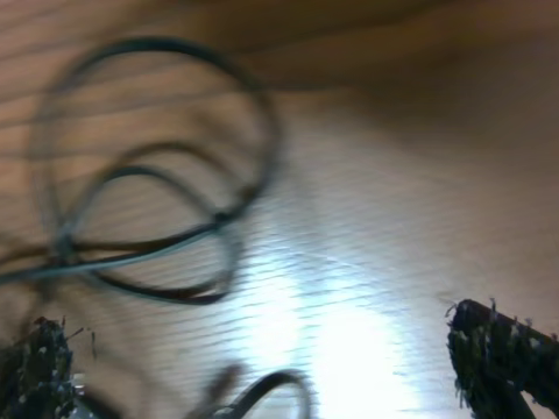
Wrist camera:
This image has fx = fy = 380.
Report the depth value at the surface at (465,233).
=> Looks like 0.161 m.
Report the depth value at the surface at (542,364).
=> Looks like 0.070 m.
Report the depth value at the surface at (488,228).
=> Looks like 0.160 m.
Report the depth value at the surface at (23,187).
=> Looks like 0.177 m.
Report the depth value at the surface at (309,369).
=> Looks like 0.185 m.
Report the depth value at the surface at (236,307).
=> Looks like 0.181 m.
